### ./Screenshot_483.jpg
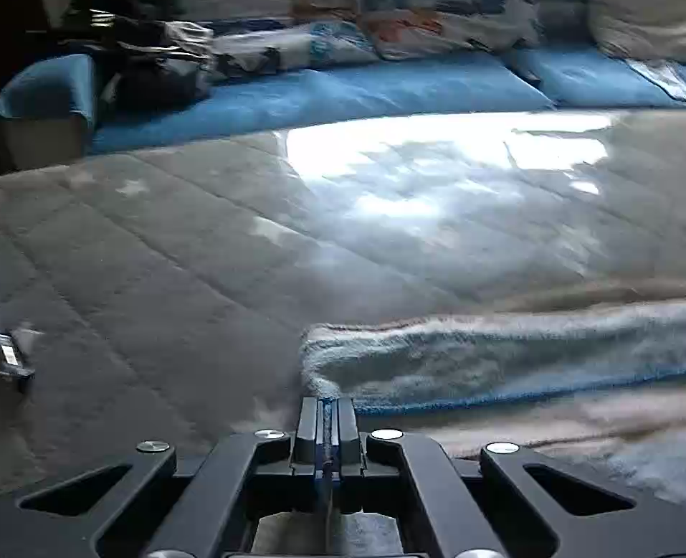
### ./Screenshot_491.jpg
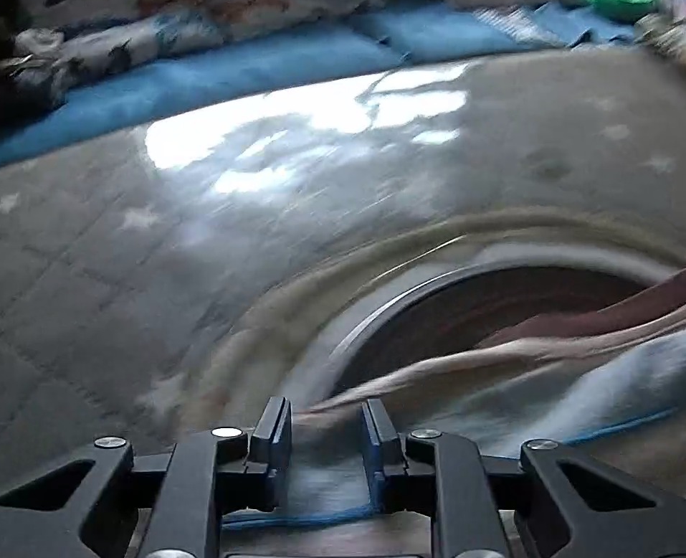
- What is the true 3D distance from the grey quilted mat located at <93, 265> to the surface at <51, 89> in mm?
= 1143
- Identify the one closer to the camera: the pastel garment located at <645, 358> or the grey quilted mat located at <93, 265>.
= pastel garment
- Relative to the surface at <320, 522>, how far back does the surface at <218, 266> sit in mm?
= 94
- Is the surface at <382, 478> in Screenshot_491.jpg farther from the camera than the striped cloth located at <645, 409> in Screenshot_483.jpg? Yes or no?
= No
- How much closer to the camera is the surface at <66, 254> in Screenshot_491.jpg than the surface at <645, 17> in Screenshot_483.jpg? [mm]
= 1232
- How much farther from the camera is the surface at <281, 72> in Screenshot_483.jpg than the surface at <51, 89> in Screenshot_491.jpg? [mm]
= 251
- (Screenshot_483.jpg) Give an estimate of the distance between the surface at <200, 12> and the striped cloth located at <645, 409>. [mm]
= 1623
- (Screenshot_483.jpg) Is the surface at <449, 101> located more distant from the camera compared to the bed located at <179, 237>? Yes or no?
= Yes
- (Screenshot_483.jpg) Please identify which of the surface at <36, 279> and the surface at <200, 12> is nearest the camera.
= surface at <36, 279>
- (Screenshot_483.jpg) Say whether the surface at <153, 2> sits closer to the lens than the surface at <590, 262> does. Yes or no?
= No
